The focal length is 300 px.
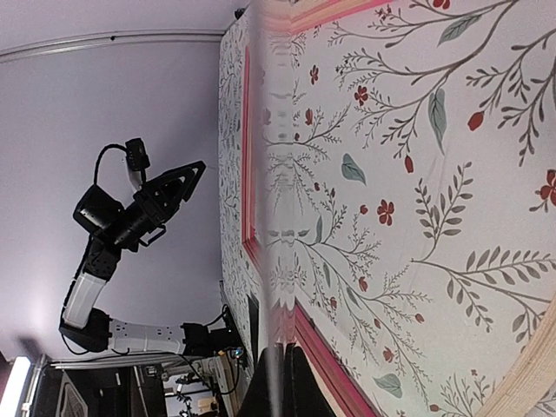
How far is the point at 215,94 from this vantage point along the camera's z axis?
72.7 cm

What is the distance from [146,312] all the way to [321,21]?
90.6cm

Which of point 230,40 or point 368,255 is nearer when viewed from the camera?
point 368,255

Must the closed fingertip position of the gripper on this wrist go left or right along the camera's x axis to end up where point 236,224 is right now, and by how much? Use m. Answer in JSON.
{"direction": "left", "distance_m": 0.088}

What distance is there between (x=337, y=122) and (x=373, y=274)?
11.7 cm

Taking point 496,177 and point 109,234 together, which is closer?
point 496,177

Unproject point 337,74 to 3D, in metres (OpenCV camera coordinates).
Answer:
(0.045, -0.103, 0.212)

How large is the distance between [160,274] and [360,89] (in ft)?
2.656

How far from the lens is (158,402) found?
3.569 feet

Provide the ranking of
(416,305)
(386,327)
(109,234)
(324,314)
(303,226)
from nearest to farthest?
(416,305), (386,327), (324,314), (303,226), (109,234)

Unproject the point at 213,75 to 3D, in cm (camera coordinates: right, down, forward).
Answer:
(-17.3, -34.4, 70.9)

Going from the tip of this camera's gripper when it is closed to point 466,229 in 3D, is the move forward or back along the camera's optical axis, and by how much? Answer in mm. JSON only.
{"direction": "forward", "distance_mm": 29}

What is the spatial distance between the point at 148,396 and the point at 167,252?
0.789 m

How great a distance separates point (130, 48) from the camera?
0.617 meters

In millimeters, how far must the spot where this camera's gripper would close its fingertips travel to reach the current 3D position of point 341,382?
181

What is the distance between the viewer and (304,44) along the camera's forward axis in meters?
0.254

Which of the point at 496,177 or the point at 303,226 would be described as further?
the point at 303,226

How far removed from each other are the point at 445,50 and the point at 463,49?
0.038 feet

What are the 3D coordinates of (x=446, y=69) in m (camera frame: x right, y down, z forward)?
(0.082, -0.068, 0.120)

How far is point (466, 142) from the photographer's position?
0.117 meters

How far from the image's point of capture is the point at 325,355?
0.265 meters

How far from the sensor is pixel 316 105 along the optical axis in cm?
24.8

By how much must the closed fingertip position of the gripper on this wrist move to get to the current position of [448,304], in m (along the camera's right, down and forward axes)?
(0.087, -0.001, 0.039)

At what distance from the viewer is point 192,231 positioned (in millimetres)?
817

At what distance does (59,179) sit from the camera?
25.35 inches

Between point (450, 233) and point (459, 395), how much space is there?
0.303ft

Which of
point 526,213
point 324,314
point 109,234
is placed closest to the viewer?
point 526,213
